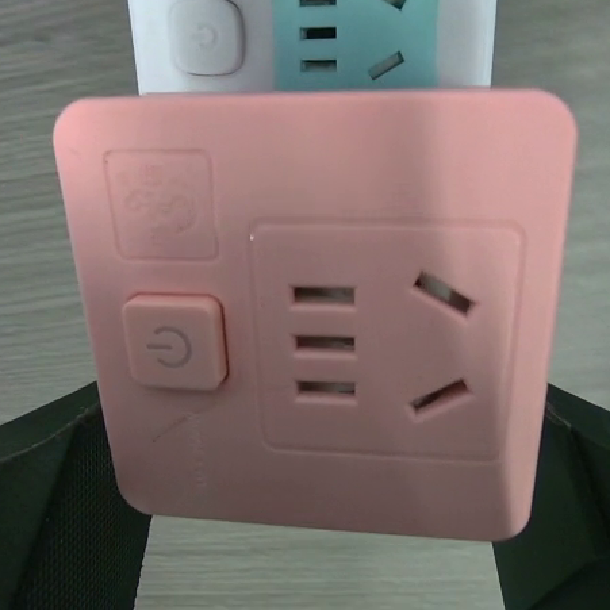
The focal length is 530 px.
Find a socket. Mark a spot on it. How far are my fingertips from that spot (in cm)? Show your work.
Where the fingertips would meet: at (326, 353), depth ≈ 14.9 cm
Socket: at (334, 261), depth ≈ 6.8 cm
Ahead = object depth - fingertip depth = 6.8 - 14.9 = -8.1 cm
Right of the fingertips ≈ 0.3 cm
Down from the fingertips ≈ -2.2 cm
Distance = √(ahead² + right² + down²) = √((-8.1)² + 0.3² + (-2.2)²) = 8.4 cm
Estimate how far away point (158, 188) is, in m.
0.068
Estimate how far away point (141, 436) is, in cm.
8.2
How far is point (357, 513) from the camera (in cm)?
8.2
